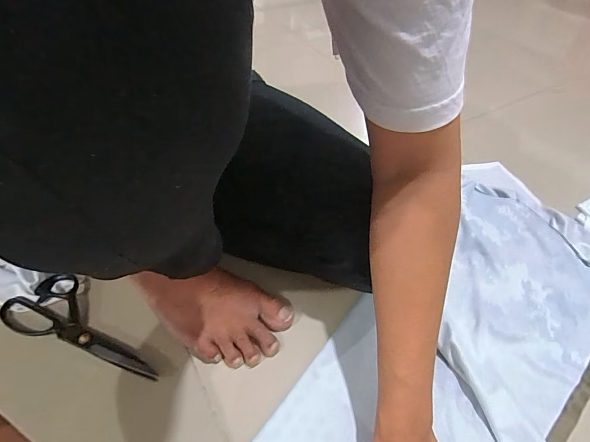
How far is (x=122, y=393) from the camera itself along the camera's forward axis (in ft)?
1.420

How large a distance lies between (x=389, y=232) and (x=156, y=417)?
0.316 meters

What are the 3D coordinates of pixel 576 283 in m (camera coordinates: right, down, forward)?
(0.403, 0.089, 0.496)

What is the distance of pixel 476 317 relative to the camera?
18.47 inches

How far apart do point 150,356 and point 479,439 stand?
14.97 inches

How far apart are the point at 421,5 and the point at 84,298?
0.505 m

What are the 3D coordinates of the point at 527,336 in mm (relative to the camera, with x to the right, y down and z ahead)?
(300, 149, 453)

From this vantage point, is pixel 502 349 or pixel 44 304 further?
pixel 44 304

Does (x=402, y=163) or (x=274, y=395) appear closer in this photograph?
(x=402, y=163)

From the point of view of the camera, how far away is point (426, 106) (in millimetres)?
291

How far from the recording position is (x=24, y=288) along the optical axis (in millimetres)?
506

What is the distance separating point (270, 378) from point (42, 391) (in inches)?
10.59

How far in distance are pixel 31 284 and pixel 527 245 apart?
27.45 inches

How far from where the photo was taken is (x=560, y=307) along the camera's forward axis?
0.476 meters

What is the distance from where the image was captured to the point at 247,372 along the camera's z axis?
0.444 meters

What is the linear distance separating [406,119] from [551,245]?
41.0 cm

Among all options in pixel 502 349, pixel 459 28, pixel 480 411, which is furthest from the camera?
pixel 502 349

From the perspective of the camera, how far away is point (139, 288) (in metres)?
0.486

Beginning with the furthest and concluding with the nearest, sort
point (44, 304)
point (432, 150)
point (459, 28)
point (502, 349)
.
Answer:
point (44, 304) > point (502, 349) > point (432, 150) > point (459, 28)

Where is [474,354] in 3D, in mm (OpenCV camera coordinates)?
(221, 165, 437)

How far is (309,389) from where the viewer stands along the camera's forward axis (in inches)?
16.57

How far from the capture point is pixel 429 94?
0.935 ft

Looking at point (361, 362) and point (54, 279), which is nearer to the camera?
point (361, 362)
